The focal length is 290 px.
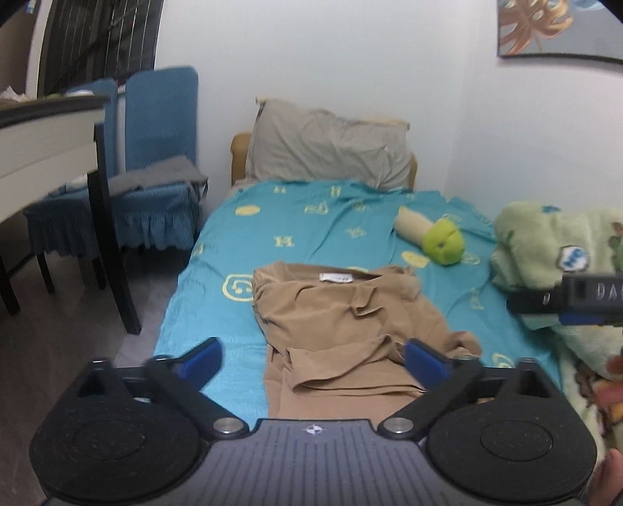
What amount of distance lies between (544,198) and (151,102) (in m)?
1.658

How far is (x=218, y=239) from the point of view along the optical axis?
0.629m

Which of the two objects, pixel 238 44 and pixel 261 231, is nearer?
pixel 261 231

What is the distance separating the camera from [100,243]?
2.183 feet

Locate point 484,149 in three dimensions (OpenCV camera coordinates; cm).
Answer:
(78.4, -56.2, 108.1)

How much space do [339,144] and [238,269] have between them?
769 millimetres

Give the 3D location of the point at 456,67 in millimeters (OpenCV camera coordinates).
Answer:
(729, -1050, 1078)

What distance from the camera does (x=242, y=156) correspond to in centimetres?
110.0

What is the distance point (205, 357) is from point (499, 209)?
128.4 cm

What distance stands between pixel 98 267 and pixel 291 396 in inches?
45.04

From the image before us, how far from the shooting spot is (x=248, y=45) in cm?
97.1

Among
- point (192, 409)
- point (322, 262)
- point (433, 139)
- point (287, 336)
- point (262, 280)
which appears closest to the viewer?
point (192, 409)

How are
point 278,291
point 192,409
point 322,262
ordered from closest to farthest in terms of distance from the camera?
point 192,409 < point 278,291 < point 322,262

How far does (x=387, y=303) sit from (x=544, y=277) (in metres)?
0.289

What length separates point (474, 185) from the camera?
3.922 feet

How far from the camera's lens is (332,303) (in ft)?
1.294

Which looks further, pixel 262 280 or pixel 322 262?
pixel 322 262

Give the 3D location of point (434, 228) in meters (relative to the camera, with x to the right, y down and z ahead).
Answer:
(0.285, -0.103, 0.644)

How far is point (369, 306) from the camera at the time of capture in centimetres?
40.5

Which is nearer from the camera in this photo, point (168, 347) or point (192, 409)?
point (192, 409)

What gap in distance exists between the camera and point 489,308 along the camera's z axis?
1.691 feet

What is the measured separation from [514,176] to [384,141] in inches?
22.45

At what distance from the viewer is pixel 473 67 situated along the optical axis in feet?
3.308
